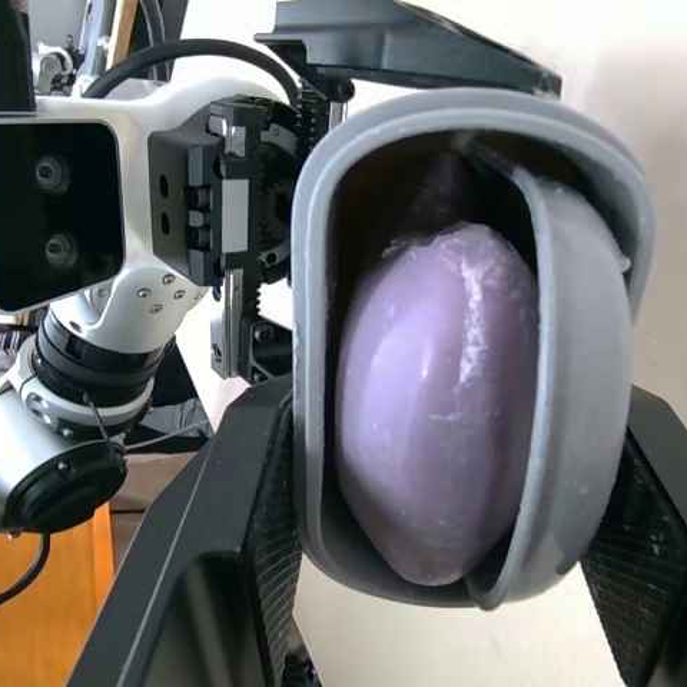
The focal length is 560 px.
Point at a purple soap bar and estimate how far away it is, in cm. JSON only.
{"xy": [435, 390], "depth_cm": 5.6}
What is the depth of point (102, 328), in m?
0.25
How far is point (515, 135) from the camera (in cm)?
6.3
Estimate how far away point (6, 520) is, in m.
0.30
